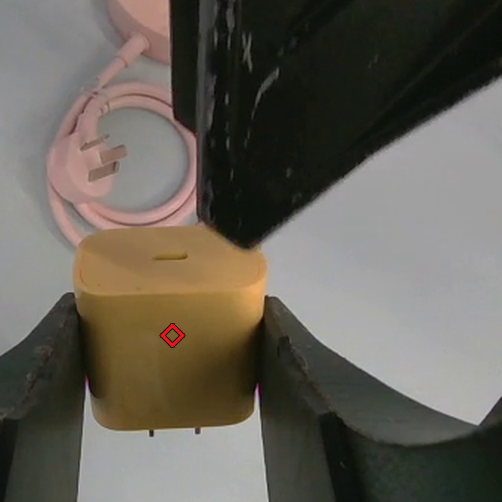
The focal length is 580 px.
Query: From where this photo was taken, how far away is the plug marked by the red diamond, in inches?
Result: around 5 inches
